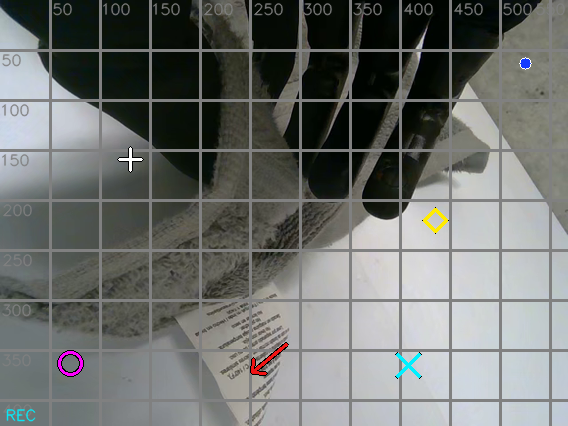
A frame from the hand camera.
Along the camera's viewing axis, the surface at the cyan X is 0.196m out.
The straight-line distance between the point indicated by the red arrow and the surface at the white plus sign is 0.102m.
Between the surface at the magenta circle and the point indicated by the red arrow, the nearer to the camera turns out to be the surface at the magenta circle.
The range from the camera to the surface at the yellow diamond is 0.290m.
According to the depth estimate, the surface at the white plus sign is 0.149m from the camera.
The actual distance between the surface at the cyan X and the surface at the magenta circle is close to 0.169m.
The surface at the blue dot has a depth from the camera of 0.565m.
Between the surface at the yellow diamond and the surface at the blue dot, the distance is 0.460m.
